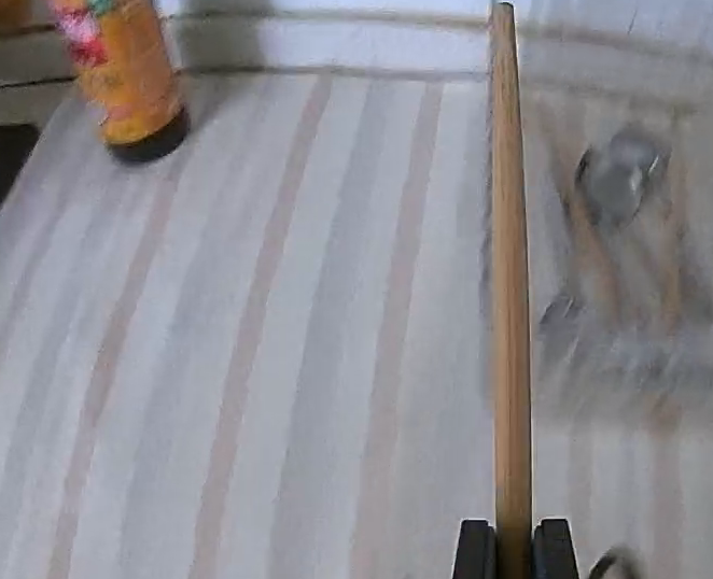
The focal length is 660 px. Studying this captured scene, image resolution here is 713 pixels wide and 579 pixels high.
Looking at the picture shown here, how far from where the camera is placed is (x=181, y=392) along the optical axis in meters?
0.34

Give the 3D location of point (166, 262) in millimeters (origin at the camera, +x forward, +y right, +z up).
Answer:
(392, -116, 18)

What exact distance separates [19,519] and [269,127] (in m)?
0.29

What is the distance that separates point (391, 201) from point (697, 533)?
0.847 feet

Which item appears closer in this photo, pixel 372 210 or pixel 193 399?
pixel 193 399

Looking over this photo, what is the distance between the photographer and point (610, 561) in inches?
10.91

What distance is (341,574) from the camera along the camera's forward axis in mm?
287

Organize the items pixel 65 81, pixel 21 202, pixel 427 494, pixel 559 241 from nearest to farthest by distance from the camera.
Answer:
pixel 427 494
pixel 559 241
pixel 21 202
pixel 65 81

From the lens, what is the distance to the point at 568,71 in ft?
1.47

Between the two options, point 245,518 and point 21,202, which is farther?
point 21,202

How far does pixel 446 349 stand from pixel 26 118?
1.289ft

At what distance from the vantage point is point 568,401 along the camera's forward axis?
0.33m

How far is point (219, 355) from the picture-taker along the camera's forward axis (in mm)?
354

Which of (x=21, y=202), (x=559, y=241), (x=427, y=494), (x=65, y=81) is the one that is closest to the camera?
(x=427, y=494)

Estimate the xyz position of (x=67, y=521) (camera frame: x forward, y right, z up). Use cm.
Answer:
(30.9, -15.7, -11.3)

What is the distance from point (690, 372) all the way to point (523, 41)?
260mm

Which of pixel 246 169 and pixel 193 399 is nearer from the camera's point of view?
pixel 193 399

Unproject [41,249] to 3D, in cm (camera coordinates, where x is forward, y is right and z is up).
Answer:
(40.8, -21.3, 3.1)

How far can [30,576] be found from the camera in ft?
0.96

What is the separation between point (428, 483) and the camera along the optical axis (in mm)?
307

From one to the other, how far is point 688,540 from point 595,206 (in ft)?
0.70

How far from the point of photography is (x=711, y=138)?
42.4cm

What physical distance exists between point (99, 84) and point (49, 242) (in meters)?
0.11
